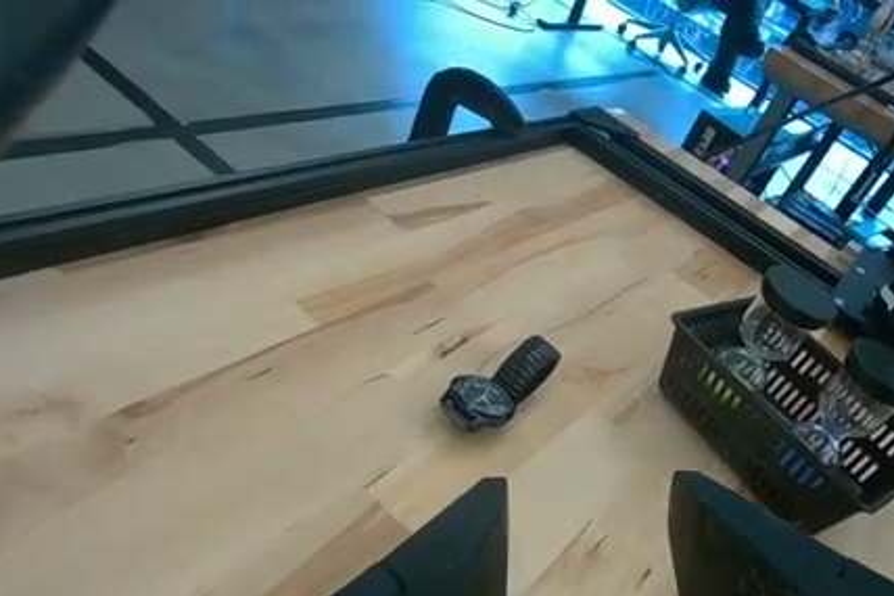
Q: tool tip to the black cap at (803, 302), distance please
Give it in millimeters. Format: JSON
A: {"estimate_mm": 308}
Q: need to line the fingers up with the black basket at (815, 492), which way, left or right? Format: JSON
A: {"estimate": "right"}
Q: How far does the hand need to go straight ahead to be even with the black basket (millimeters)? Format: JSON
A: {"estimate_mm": 230}
